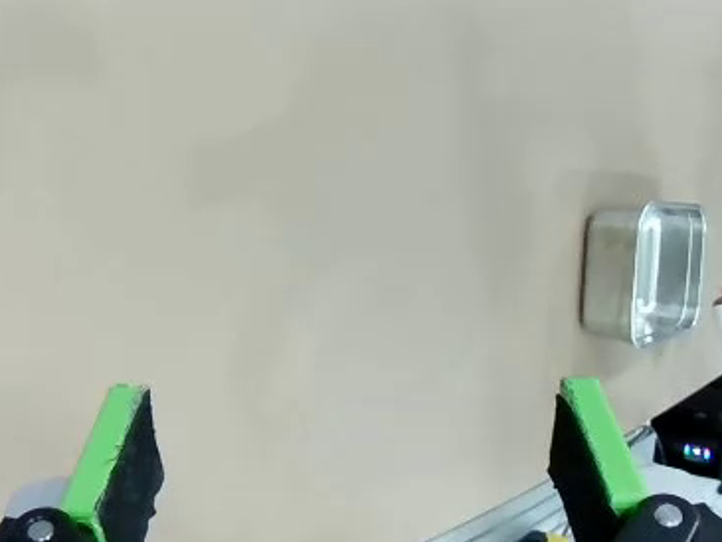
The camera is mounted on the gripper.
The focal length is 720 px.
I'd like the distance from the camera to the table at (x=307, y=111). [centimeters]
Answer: 37.1cm.
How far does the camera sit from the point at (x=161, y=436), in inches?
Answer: 12.9in.
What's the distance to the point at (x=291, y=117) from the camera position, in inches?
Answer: 14.3in.
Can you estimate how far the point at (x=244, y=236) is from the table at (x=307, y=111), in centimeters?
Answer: 7.6cm.
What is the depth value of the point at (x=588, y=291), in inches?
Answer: 23.7in.
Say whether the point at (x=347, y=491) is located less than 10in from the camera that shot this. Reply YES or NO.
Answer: NO.
